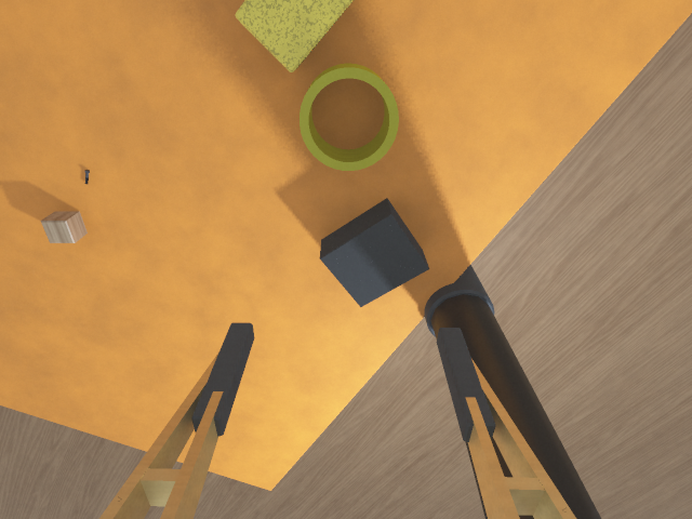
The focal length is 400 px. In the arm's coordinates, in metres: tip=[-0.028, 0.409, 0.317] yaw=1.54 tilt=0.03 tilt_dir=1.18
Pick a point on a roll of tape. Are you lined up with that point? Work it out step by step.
Roll of tape: pixel (359, 154)
Where the gripper would land: (342, 120)
Gap right in the image ≈ 0.018 m
Gap up in the image ≈ -0.027 m
Image right, in the arm's axes = (cos(yaw), sin(yaw)) = (cos(1.54), sin(1.54)) = (0.031, 1.000)
Image up, in the arm's axes = (-sin(yaw), cos(yaw)) = (-1.000, 0.031)
Move = gap right * image right + gap up * image up = 0.018 * (0.031, 1.000) + (-0.027) * (-1.000, 0.031) = (0.028, 0.017) m
Target = tip + move = (-0.028, 0.409) + (0.028, 0.017) = (0.000, 0.426) m
Length of the move = sqrt(0.028^2 + 0.017^2) = 0.033 m
Lined up (within 0.02 m)? 0.033 >= 0.02, so no
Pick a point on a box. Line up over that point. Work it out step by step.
Box: pixel (373, 253)
Where the gripper would land: (342, 120)
Gap right in the image ≈ 0.037 m
Gap up in the image ≈ -0.133 m
Image right, in the arm's axes = (cos(yaw), sin(yaw)) = (cos(1.54), sin(1.54)) = (0.031, 1.000)
Image up, in the arm's axes = (-sin(yaw), cos(yaw)) = (-1.000, 0.031)
Move = gap right * image right + gap up * image up = 0.037 * (0.031, 1.000) + (-0.133) * (-1.000, 0.031) = (0.134, 0.033) m
Target = tip + move = (-0.028, 0.409) + (0.134, 0.033) = (0.106, 0.442) m
Length of the move = sqrt(0.134^2 + 0.033^2) = 0.138 m
Lined up to begin with (within 0.02 m)? 0.138 >= 0.02, so no
